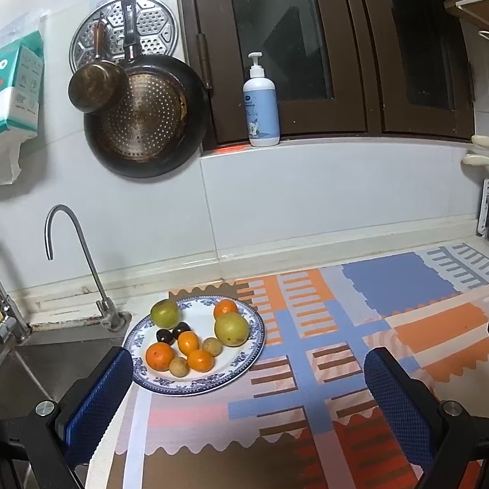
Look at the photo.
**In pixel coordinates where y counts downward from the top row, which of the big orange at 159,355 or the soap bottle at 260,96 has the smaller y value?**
The soap bottle

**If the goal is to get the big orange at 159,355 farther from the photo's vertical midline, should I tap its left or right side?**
Right

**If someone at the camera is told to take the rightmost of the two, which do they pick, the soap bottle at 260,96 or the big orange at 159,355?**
The soap bottle

